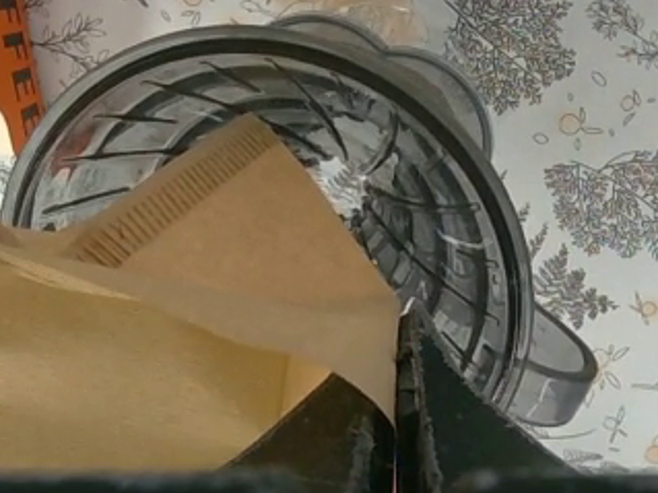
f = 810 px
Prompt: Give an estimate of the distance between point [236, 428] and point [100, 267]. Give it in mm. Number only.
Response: 49

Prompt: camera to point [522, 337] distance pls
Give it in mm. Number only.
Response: 154

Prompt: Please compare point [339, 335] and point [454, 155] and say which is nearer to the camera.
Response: point [339, 335]

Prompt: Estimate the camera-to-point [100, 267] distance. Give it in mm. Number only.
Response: 137

